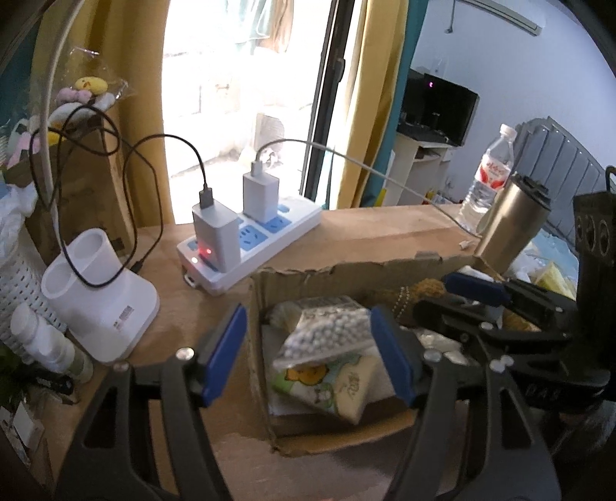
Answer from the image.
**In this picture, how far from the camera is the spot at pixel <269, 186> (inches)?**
9.9 inches.

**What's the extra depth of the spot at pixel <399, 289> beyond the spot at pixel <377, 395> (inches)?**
2.7 inches.

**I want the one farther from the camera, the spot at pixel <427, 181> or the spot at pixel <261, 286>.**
The spot at pixel <427, 181>.

